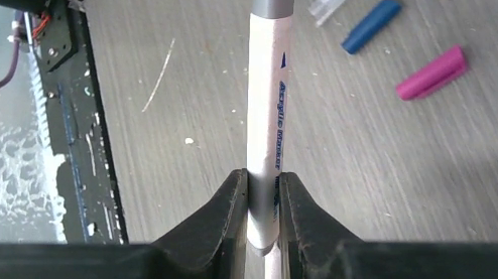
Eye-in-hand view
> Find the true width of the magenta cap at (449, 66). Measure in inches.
0.6 in
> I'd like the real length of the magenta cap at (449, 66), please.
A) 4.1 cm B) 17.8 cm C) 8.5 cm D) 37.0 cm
A) 4.1 cm
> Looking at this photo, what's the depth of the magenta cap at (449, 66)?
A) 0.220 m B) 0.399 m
A) 0.220 m
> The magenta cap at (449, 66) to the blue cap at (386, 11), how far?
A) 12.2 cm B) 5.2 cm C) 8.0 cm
B) 5.2 cm
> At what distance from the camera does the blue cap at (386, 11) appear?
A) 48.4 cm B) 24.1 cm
B) 24.1 cm
